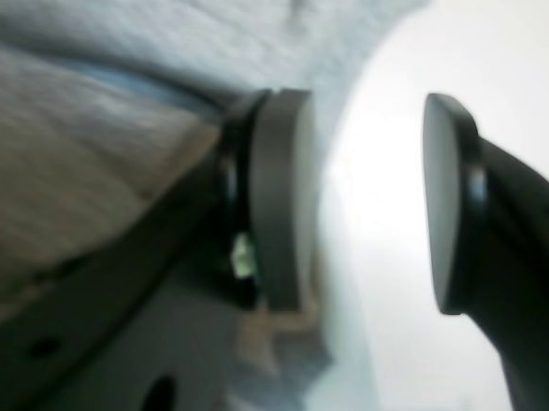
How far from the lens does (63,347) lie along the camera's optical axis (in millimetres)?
62

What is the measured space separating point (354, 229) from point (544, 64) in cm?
10.3

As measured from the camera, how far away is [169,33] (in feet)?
0.57

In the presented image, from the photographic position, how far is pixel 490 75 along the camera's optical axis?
7.54 inches

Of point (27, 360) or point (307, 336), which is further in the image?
point (307, 336)

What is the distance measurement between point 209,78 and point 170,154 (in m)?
0.03

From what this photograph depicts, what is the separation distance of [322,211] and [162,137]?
6.3cm

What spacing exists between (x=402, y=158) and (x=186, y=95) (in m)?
0.08

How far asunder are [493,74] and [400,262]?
0.08m

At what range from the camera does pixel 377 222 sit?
0.20 metres

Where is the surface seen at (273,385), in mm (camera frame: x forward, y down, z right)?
(196, 66, 1)

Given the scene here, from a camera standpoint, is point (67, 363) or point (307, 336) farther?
point (307, 336)

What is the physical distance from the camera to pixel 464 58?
0.627ft

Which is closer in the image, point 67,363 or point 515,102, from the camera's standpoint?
point 67,363

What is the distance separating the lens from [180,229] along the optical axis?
0.275 ft

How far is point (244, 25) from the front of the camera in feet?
0.59

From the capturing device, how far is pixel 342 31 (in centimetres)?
18.6

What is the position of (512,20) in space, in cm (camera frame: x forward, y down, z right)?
(19.1, -7.5, 9.6)

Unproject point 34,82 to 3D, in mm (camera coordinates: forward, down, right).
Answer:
(187, -42, -79)

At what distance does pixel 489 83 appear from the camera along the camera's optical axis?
192 millimetres

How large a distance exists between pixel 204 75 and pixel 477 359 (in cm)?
15.0
